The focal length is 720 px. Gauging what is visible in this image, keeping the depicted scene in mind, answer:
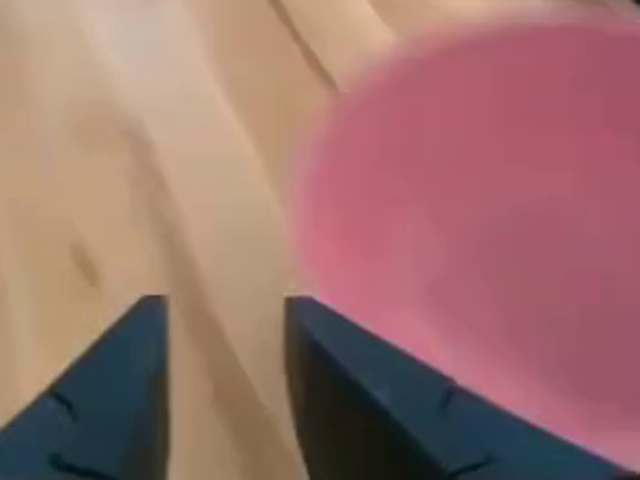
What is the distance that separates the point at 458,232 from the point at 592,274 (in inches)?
1.85

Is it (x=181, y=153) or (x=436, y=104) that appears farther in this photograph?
(x=181, y=153)

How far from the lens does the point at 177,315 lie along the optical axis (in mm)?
303

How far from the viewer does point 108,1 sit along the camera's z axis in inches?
16.33

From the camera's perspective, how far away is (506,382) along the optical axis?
268mm

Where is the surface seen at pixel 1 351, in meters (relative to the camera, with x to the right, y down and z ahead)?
(-0.142, 0.050, 0.304)

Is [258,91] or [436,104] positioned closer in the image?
[436,104]

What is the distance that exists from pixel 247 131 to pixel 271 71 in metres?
0.038

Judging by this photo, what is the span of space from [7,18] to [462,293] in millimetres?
324

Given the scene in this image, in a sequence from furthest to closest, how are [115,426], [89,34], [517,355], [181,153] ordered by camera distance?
[89,34] > [181,153] > [517,355] > [115,426]

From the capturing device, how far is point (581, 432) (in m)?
0.246

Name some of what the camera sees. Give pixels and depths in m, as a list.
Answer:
- pink bowl [586,230]: 0.281 m

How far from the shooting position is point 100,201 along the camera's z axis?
33.9 cm

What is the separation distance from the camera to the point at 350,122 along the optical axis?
0.849 ft

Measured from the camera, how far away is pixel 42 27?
0.411 meters

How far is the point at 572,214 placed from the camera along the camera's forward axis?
28.4cm

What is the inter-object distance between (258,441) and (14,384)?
11.1 centimetres

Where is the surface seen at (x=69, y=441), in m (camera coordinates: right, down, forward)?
(-0.022, 0.018, 0.061)
